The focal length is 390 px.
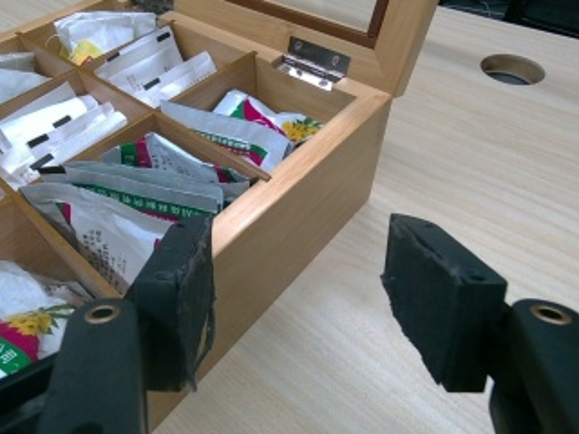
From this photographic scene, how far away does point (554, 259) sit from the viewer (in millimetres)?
220

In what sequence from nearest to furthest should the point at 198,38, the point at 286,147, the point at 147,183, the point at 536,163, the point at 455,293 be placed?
1. the point at 455,293
2. the point at 147,183
3. the point at 286,147
4. the point at 198,38
5. the point at 536,163

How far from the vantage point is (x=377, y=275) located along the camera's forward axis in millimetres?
213

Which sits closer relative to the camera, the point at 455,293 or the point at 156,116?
the point at 455,293

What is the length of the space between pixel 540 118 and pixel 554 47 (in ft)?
0.385

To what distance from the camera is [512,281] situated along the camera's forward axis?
21.1cm

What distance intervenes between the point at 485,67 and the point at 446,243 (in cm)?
34.3

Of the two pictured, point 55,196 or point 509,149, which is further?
point 509,149

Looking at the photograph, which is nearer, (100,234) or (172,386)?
(172,386)

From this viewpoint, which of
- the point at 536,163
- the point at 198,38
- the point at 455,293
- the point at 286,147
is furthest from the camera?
the point at 536,163

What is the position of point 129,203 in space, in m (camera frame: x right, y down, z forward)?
(-0.062, -0.005, 0.148)

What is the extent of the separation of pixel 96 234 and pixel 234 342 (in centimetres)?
8.0

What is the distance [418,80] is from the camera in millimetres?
334

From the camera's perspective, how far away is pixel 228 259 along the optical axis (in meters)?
0.141

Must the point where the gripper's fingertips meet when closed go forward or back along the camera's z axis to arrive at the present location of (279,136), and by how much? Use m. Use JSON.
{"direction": "forward", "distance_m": 0.052}

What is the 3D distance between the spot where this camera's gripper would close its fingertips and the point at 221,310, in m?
0.062

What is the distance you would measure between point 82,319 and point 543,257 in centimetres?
23.3

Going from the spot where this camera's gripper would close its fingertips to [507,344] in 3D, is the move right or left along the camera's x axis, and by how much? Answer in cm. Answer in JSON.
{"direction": "right", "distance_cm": 3.5}

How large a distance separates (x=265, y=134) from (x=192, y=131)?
35 mm

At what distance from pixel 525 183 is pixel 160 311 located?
10.15 inches

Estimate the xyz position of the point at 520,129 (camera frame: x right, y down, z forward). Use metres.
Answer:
(0.165, -0.063, 0.292)

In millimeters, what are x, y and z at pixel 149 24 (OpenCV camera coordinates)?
(-92, -126, 251)

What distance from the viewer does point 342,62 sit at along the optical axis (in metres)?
0.201

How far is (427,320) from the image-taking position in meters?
0.082

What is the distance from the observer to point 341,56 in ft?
0.656

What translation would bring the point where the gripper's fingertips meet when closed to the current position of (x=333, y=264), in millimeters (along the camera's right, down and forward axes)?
(22, 20, 104)

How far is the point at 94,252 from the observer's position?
15.9cm
